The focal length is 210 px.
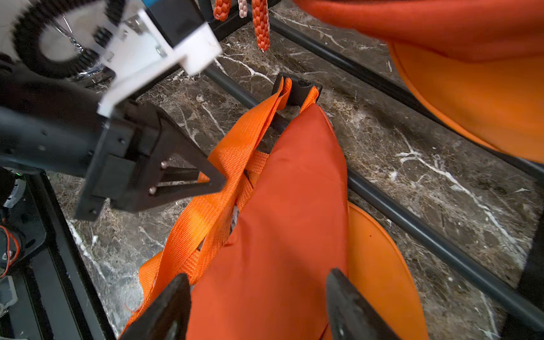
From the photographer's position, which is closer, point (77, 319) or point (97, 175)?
point (97, 175)

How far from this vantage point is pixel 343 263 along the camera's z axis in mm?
193

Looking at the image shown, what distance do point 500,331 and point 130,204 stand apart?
1.144 ft

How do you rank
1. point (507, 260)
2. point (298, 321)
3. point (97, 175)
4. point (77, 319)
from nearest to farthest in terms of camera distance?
1. point (97, 175)
2. point (298, 321)
3. point (77, 319)
4. point (507, 260)

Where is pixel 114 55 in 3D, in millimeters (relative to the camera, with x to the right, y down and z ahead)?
(-96, -65, 120)

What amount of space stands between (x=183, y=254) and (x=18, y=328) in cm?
18.2

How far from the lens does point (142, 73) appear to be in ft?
0.419

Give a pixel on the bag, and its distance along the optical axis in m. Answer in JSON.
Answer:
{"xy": [287, 202], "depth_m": 0.216}

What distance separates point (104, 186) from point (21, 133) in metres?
0.048

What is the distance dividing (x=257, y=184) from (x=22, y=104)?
18.1 cm

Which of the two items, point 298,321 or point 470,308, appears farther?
point 470,308

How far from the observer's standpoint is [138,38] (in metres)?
0.122

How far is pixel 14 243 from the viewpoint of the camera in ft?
0.741

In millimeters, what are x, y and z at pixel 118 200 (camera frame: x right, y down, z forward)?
(-105, 19, 139)

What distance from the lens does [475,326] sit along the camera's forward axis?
22.5cm

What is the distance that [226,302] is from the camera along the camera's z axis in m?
0.184

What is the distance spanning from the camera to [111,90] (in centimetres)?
12.6

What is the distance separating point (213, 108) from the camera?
13.10 inches
